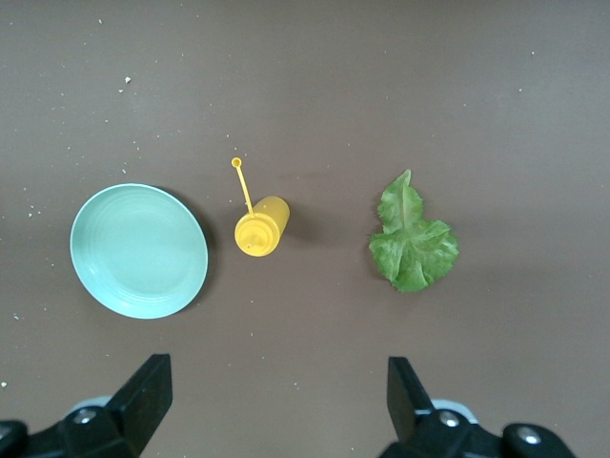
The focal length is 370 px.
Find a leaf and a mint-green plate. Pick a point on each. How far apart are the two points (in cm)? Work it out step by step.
Leaf: pixel (416, 252), depth ≈ 52.2 cm
Mint-green plate: pixel (138, 248), depth ≈ 53.9 cm
Offset across the image ≈ 40.1 cm
Depth offset = 53.9 - 52.2 = 1.7 cm
Straight-line distance = √(offset across the image² + depth offset²) = √(40.1² + 1.7²) = 40.1 cm
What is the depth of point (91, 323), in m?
0.574
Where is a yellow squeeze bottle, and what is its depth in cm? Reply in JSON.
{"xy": [259, 229], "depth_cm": 37.4}
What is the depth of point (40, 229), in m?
0.544
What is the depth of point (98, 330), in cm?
57.6
